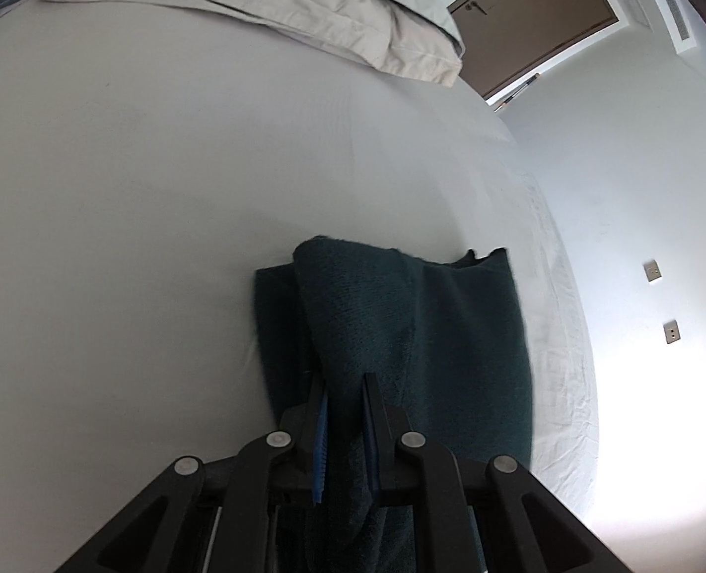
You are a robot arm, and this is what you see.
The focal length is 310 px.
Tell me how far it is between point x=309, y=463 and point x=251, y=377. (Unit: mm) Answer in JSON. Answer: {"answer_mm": 88}
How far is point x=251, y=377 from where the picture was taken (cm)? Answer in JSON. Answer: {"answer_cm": 14.5}
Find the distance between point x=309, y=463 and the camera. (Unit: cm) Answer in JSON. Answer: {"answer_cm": 6.8}
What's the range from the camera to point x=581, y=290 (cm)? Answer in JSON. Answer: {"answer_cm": 132.7}
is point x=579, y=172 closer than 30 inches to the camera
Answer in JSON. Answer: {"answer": false}
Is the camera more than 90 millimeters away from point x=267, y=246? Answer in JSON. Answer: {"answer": true}
